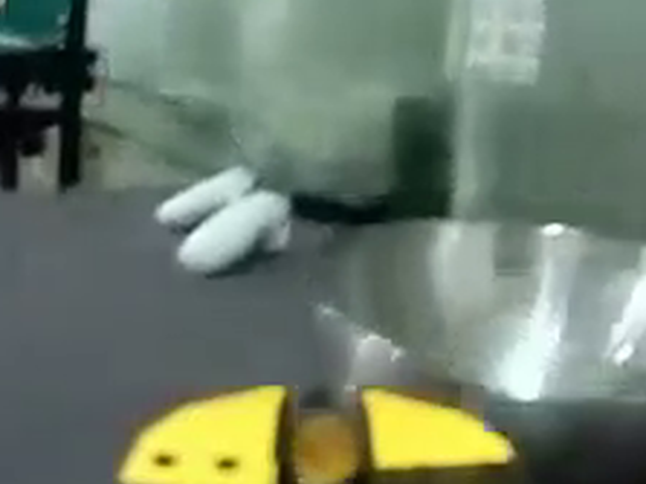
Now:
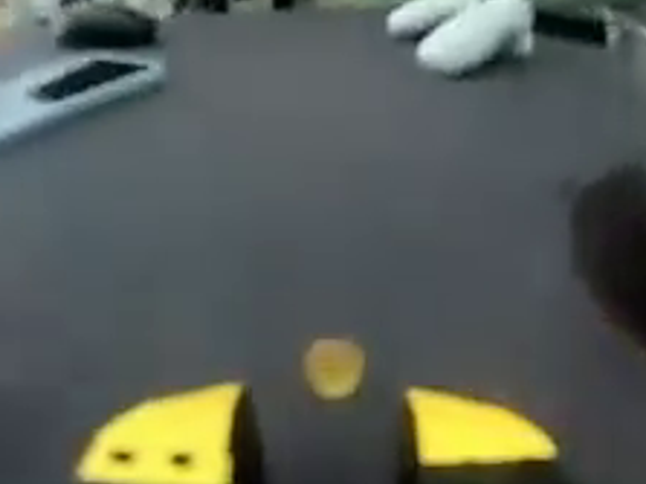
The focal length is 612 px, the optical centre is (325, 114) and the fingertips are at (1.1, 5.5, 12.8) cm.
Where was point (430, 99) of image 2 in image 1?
[192, 297]
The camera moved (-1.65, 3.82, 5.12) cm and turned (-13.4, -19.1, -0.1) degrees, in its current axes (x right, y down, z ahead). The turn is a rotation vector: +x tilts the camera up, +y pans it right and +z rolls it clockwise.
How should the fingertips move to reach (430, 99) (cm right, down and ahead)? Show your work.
Same point in image 1: (192, 297)
Lens distortion: too large to triangulate
Estimated depth: about 38.1 cm
Right of the camera = (x - centre x) * depth / focal length = (430 - 325) * 38.1 / 612 = 6.5 cm
Down from the camera = (y - centre y) * depth / focal length = (99 - 114) * 38.1 / 612 = -0.9 cm
Offset = (right, down, depth) - fingertips = (6.5, -0.9, 38.1) - (1.1, 5.5, 12.8) = (5.4, -6.4, 25.3) cm
Would closing now pinch that exact spot? no
